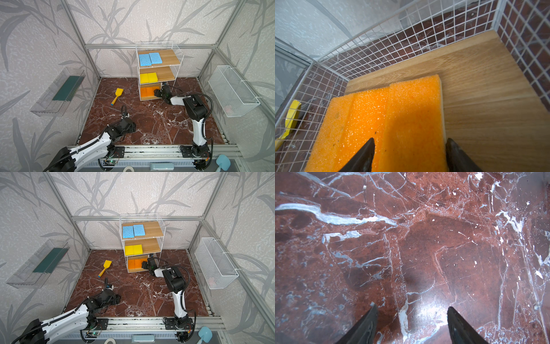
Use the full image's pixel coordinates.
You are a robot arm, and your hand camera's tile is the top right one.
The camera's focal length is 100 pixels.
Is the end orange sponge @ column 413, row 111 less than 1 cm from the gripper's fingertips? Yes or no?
No
